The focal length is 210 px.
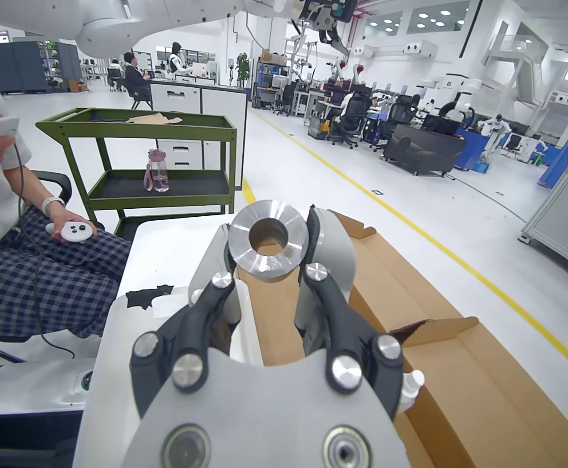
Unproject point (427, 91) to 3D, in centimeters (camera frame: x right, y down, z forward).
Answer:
(285.3, -250.2, 374.3)

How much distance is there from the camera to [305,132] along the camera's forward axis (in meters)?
4.949

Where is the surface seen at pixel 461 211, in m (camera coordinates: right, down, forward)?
(2.336, -0.170, 2.533)

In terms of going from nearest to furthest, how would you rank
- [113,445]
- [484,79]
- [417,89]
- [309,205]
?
[113,445] → [309,205] → [417,89] → [484,79]

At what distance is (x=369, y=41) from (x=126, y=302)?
832.7cm

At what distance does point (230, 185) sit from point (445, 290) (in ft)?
4.966

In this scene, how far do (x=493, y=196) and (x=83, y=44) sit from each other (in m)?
4.982

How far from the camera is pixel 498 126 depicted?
4515mm

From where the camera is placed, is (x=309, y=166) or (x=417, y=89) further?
(x=417, y=89)

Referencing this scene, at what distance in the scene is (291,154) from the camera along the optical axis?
11.109 feet

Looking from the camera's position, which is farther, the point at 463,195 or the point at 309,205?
the point at 463,195

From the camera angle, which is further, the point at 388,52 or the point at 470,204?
the point at 388,52

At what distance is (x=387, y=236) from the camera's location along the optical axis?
5.887 feet

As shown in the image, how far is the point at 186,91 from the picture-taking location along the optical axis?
5.243 ft

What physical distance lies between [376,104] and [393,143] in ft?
5.131

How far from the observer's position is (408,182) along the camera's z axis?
123.27 inches

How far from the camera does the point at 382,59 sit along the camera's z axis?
5676 mm

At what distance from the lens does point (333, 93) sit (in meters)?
4.572

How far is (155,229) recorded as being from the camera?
23.08 inches

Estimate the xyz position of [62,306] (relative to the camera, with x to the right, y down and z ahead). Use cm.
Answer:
(-48.9, 18.7, 45.6)

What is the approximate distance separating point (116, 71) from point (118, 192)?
19.142 ft

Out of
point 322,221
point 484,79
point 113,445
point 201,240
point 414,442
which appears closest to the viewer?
point 322,221

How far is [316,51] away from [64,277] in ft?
23.702
